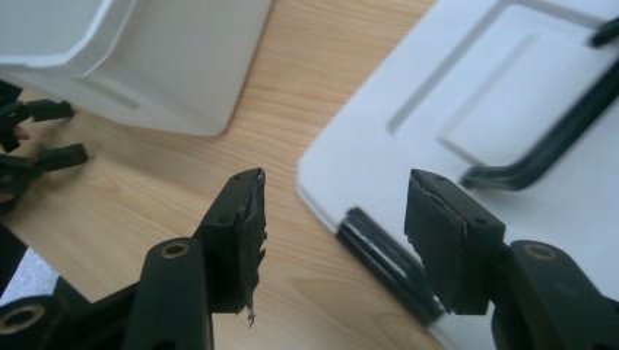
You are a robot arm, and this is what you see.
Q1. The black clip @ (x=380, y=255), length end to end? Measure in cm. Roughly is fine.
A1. 7 cm.

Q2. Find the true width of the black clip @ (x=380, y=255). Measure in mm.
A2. 20 mm.

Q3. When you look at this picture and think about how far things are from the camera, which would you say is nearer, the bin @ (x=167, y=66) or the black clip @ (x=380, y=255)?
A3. The black clip.

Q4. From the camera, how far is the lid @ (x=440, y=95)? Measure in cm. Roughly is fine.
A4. 19 cm.

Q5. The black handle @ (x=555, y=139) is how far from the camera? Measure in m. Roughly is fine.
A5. 0.12 m.

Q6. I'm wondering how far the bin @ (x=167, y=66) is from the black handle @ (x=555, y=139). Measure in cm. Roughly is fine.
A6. 21 cm.

